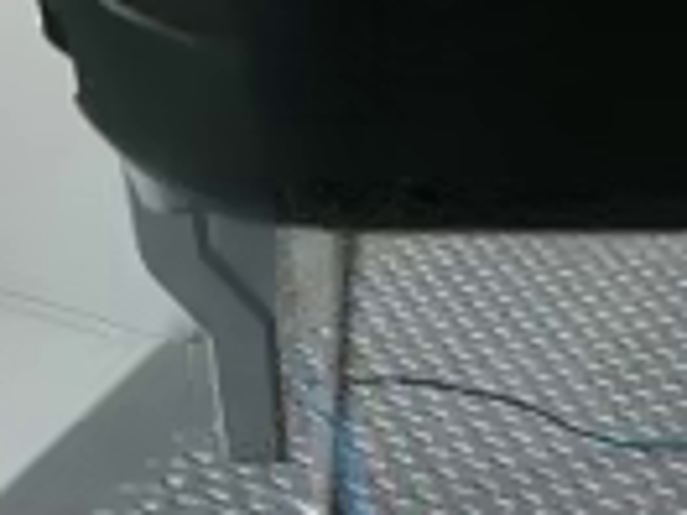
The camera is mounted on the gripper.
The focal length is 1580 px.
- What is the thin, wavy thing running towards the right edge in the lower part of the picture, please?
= A thin cable or cord
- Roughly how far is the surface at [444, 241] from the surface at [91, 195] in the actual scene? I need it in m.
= 1.09
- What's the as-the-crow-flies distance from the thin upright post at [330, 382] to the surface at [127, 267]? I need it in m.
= 1.34
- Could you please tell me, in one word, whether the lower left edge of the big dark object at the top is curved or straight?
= Curved
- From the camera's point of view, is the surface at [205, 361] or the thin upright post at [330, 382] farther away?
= surface at [205, 361]
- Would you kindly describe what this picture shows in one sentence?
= A large black object fills the top of a blurry view, with a grey angled bracket and a narrow upright piece below it, in front of a grey surface with a pattern of light flecks and a thin dark cable.
